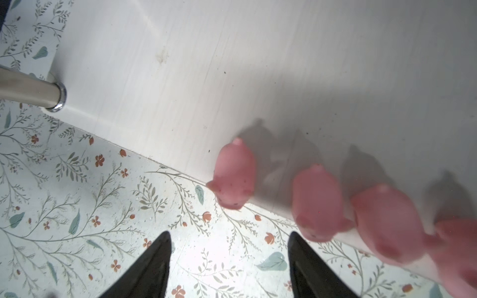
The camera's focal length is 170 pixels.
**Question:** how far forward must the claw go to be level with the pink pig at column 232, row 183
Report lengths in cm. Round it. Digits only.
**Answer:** 3

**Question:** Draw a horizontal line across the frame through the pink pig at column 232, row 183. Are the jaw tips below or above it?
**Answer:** below

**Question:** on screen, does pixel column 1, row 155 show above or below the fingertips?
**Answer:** above

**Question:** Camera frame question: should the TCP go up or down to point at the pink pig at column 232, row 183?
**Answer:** up

